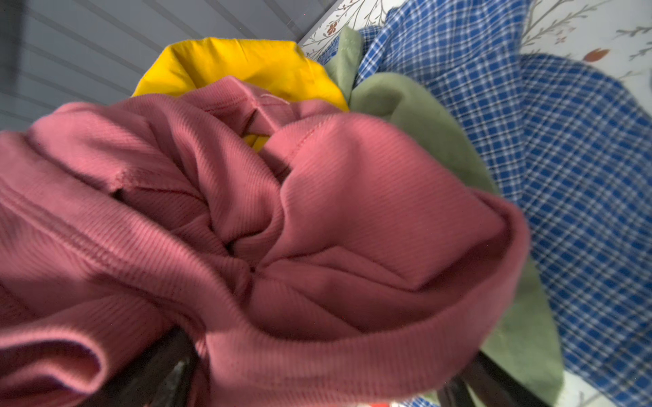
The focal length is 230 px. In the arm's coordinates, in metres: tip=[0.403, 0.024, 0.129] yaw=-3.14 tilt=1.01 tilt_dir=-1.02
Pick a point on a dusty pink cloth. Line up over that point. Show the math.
Dusty pink cloth: at (137, 219)
Going straight down, the gripper lands at: (312, 329)
Gap right in the image: about -0.021 m
Gap up in the image: about 0.035 m
Image right, in the arm's axes = (cos(yaw), sin(yaw)) = (cos(-3.14), sin(-3.14)) = (-1.000, -0.002)
Image up, in the arm's axes = (-sin(yaw), cos(yaw)) = (0.002, -1.000)
Move = gap right * image right + gap up * image up = -0.021 * (-1.000, -0.002) + 0.035 * (0.002, -1.000) = (0.021, -0.035) m
Target = tip + move = (0.403, 0.024) + (0.021, -0.035) = (0.424, -0.011) m
Length of the move = sqrt(0.021^2 + (-0.035)^2) = 0.041 m
Lined up before moving (within 0.02 m)? 0.041 >= 0.02, so no
